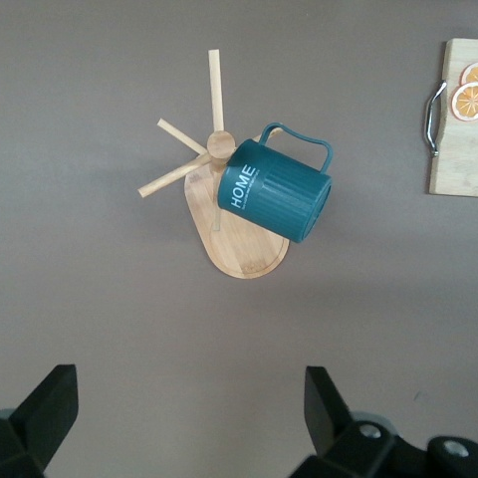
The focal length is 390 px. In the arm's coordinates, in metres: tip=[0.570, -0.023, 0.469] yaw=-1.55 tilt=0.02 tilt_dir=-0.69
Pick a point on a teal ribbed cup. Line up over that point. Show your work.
Teal ribbed cup: at (275, 191)
Spot straight below the gripper: (206, 259)
Offset right in the image ≈ 0.072 m
Offset up in the image ≈ 0.096 m
Image right, in the arm's axes = (cos(yaw), sin(yaw)) = (cos(-1.55), sin(-1.55)) = (0.021, -1.000)
Image up, in the arm's axes = (-sin(yaw), cos(yaw)) = (1.000, 0.021)
Move = offset right × image right + offset up × image up = 0.072 × (0.021, -1.000) + 0.096 × (1.000, 0.021) = (0.098, -0.070) m
New position = tip + move = (0.570, -0.023) + (0.098, -0.070) = (0.668, -0.093) m
Length of the move = √(0.098² + (-0.070)²) = 0.120 m
Lined up before the move (within 0.02 m)? 0.120 ≥ 0.02, so no
